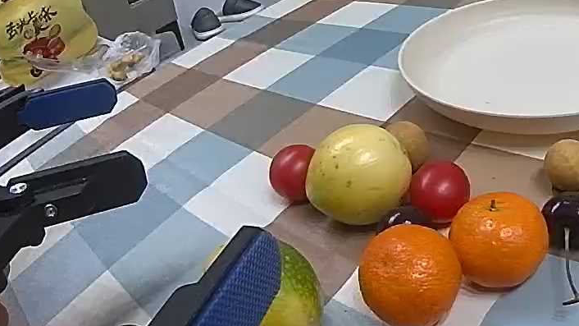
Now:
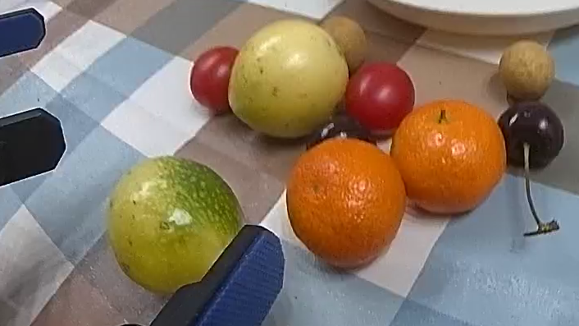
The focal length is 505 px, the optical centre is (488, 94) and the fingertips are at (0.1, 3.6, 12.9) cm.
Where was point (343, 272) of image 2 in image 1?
out of view
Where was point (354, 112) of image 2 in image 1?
[418, 203]
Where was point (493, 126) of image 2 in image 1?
[537, 213]
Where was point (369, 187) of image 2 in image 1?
[430, 263]
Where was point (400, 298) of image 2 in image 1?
out of view
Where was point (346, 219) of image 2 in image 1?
[411, 289]
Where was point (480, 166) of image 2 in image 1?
[526, 246]
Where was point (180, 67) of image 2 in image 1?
[258, 161]
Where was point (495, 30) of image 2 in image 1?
[542, 129]
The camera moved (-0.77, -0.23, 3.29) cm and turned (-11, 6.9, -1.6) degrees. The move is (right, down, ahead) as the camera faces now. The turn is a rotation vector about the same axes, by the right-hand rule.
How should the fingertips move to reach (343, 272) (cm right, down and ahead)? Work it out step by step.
In image 1: out of view, so can't triangulate
Depth by eye ≈ 17.3 cm
Right of the camera ≈ -5.4 cm
Down from the camera ≈ 6.6 cm
From the fingertips = (right, down, depth) − fingertips = (-5.4, 6.6, 17.3) − (0.1, 3.6, 12.9) = (-5.5, 3.0, 4.4) cm
If I closed now, would that point be between the fingertips? no
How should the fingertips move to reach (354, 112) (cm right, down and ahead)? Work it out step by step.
In image 1: (418, 203)
Lens distortion: small
With the camera's turn undone = (418, 203) rotated by (11, -6.9, 1.6) degrees = (355, 103)
Shift in y = 103 − 112 = -9 px, too small to triangulate
Depth by eye ≈ 21.1 cm
Right of the camera = (x − centre x) × depth / focal length = (354 − 488) × 21.1 / 505 = -5.6 cm
Down from the camera = (y − centre y) × depth / focal length = (112 − 94) × 21.1 / 505 = 0.8 cm
From the fingertips = (right, down, depth) − fingertips = (-5.6, 0.8, 21.1) − (0.1, 3.6, 12.9) = (-5.7, -2.8, 8.2) cm
If I closed now, would that point be between the fingertips? no
